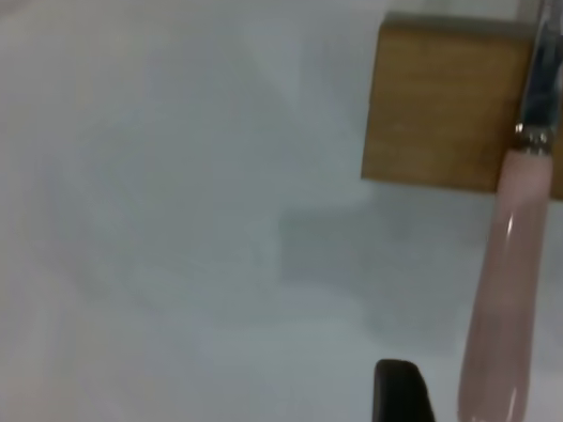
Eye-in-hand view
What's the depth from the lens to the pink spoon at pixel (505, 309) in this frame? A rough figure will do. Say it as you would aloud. Fourteen centimetres
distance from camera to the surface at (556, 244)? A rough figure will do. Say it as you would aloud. Eighteen centimetres
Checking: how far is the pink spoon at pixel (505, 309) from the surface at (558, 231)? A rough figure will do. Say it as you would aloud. Five centimetres
